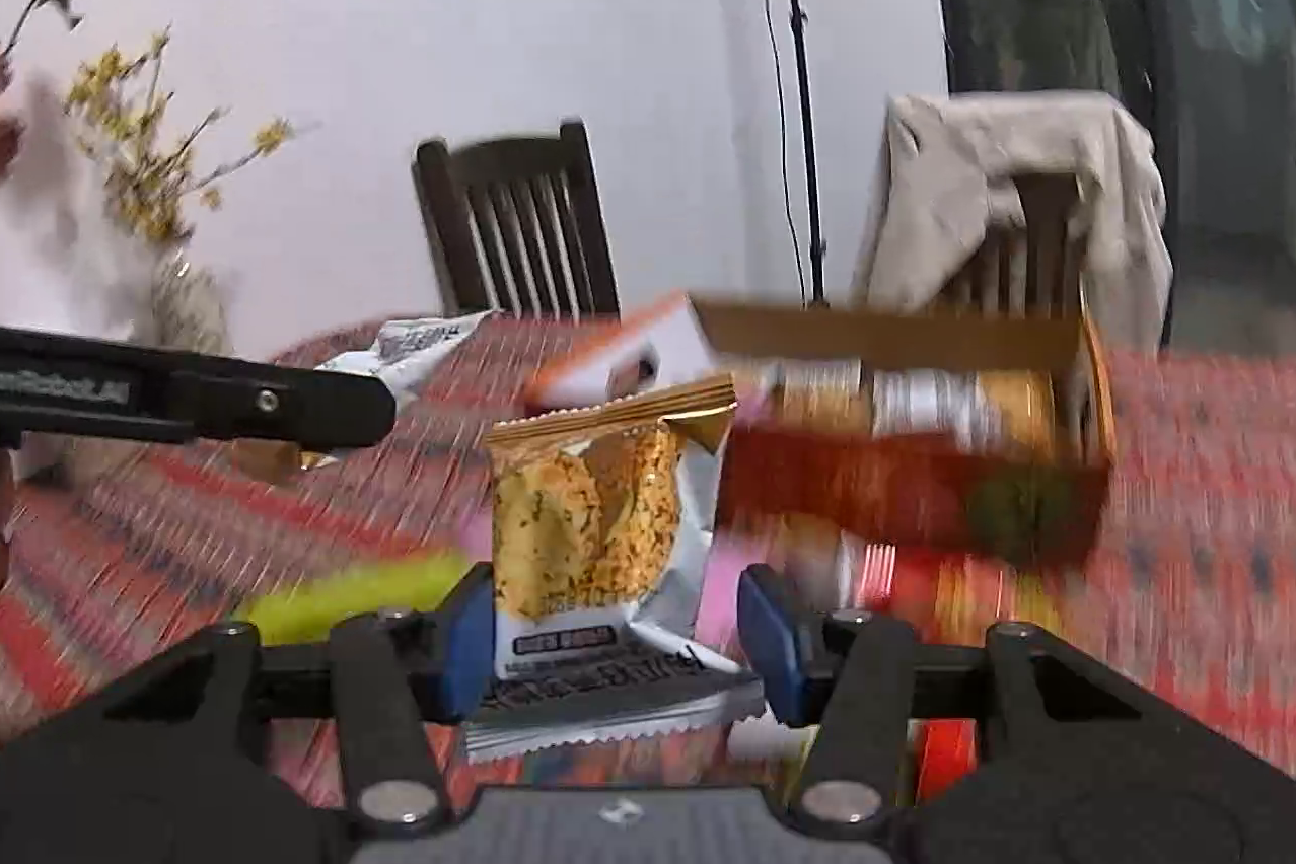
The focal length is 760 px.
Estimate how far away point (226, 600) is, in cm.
37.1
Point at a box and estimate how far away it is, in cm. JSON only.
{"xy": [883, 487], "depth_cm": 33.9}
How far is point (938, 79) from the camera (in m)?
1.624
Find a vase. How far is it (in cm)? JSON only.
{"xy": [191, 317], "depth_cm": 59.3}
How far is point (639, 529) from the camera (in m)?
0.134
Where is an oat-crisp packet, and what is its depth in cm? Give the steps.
Location: (601, 496)
Endpoints: (609, 404), (621, 650)
Size in pixels = √((621 − 609)² + (650 − 404)²) = 246 px
Actual size ≈ 4.5 cm
Distance = focal length × actual size ÷ size in pixels = 760 × 4.5 ÷ 246 = 13.9 cm
